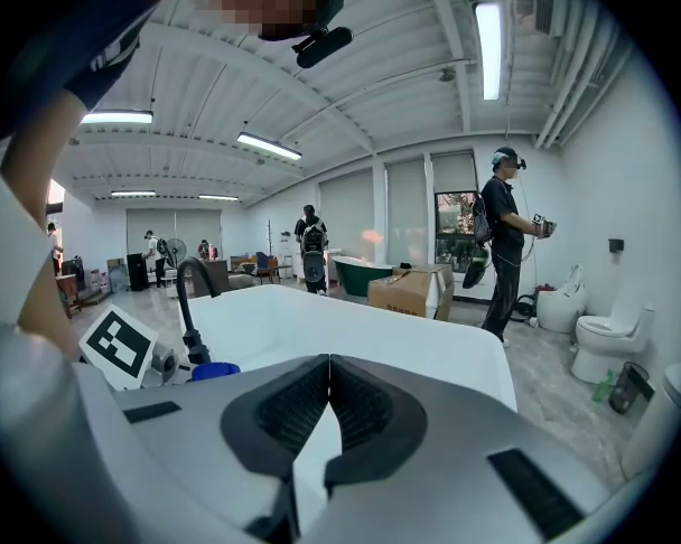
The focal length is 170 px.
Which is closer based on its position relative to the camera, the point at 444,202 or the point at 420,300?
the point at 420,300

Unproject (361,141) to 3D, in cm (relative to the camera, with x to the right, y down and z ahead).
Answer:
(36.1, -217.1, 240.9)

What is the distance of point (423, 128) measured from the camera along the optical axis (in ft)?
6.998

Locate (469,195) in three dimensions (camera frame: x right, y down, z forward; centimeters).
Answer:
(215.1, -126.8, 229.8)

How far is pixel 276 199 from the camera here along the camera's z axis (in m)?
4.622

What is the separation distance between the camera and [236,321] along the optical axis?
103.7cm

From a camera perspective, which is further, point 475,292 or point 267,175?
point 267,175

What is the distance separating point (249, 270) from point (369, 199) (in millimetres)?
4080

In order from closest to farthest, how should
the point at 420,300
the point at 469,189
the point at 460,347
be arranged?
the point at 460,347
the point at 420,300
the point at 469,189

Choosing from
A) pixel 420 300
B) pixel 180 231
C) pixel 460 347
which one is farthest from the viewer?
pixel 180 231

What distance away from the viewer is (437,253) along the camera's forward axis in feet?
9.108

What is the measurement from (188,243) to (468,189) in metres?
6.701

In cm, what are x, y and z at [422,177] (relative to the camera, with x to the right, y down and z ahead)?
(148.0, -168.9, 264.9)

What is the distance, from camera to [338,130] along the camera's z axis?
7.643ft

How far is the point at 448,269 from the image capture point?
1606 millimetres

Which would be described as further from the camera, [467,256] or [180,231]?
[180,231]

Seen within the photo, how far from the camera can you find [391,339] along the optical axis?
0.718 metres

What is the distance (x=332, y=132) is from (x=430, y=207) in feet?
6.890

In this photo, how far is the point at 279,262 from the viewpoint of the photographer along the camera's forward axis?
15.945 feet

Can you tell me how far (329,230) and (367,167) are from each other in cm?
160.4

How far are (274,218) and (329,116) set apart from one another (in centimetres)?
348.7

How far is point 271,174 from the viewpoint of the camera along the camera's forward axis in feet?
12.294

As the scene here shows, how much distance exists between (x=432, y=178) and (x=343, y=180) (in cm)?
188.0
